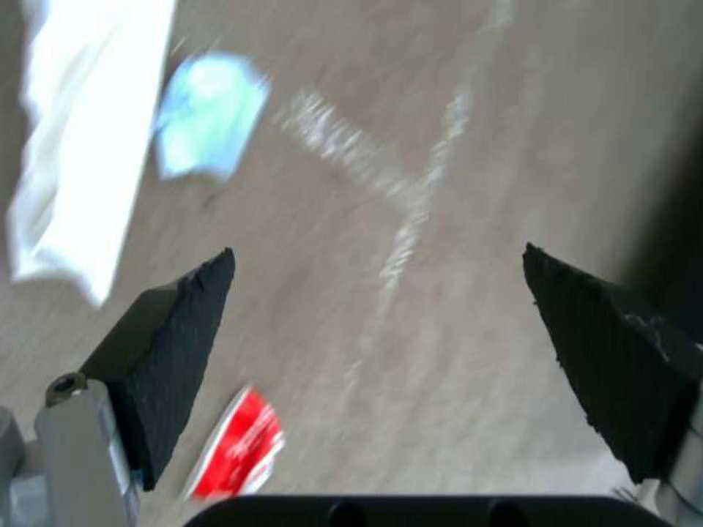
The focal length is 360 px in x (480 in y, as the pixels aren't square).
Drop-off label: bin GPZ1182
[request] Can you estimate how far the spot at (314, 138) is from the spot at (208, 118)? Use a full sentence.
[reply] The vector from the spot at (208, 118) to the spot at (314, 138) has a length of 5.5 inches.
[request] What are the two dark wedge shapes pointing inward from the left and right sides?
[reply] The gripper's fingers
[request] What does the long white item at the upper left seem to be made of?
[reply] Paper or thin plastic
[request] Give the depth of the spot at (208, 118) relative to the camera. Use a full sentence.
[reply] Along the camera's viewing axis, the spot at (208, 118) is 15.2 inches out.
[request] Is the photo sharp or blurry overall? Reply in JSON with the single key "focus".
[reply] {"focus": "blurry"}
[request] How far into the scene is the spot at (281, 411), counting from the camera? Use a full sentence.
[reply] Along the camera's viewing axis, the spot at (281, 411) is 23.7 inches out.
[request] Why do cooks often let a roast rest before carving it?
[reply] Resting helps the meat hold on to more of its juices when it is cut.
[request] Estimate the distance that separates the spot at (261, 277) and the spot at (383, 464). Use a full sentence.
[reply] distance from the spot at (261, 277) to the spot at (383, 464) is roughly 19.0 inches
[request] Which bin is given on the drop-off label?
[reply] The label gives bin GPZ1182.
